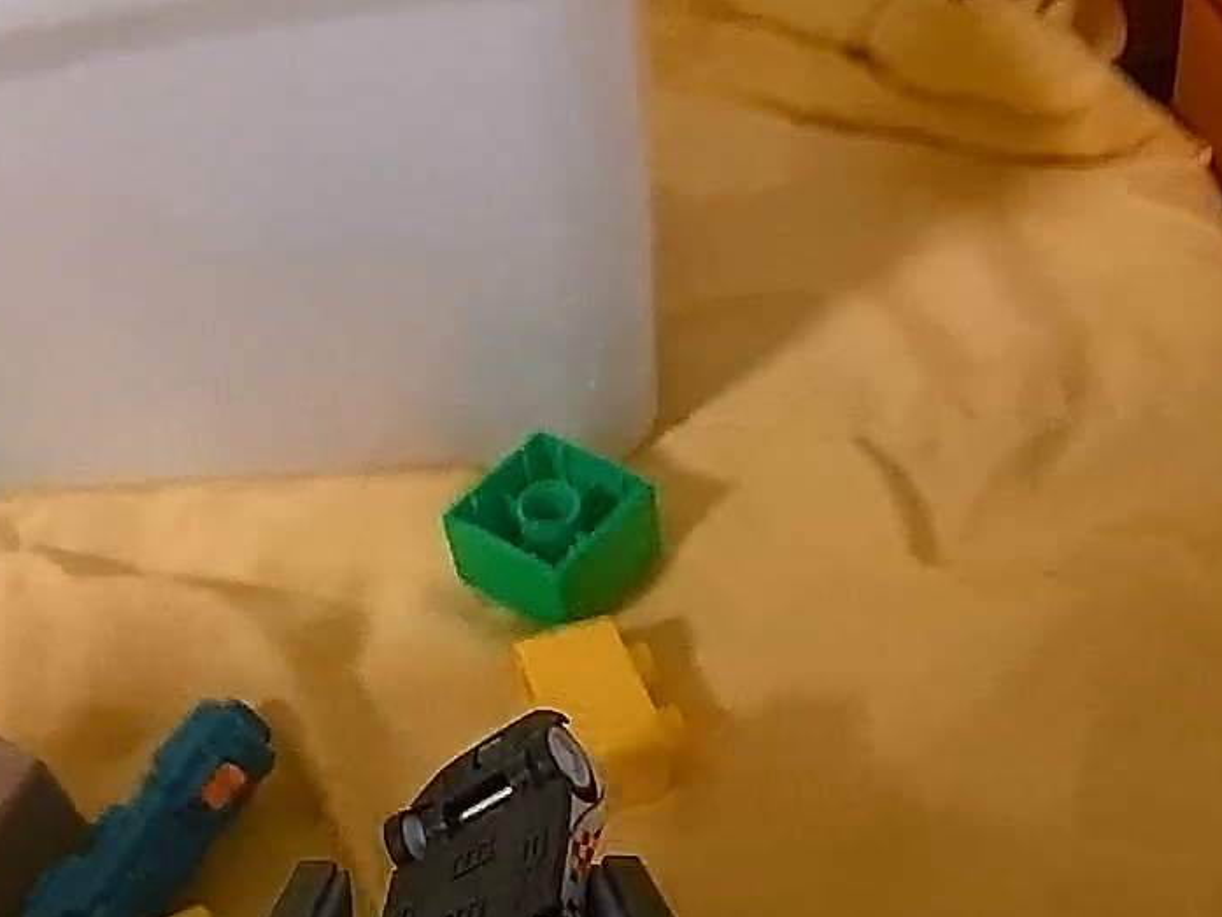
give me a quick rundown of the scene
The gripper is holding a small toy over a wrinkled yellow cloth. A green block and a yellow block sit near a translucent white plastic bin, and there's a teal object with an orange patch at the lower left.
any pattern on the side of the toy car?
Yes, there's a red checkered marking on its pale side.
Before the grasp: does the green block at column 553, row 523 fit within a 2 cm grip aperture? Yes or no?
no
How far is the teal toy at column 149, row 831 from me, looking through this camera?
roughly 22.2 cm
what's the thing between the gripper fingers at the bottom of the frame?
It's a toy car, with its dark underside and wheels facing the camera.
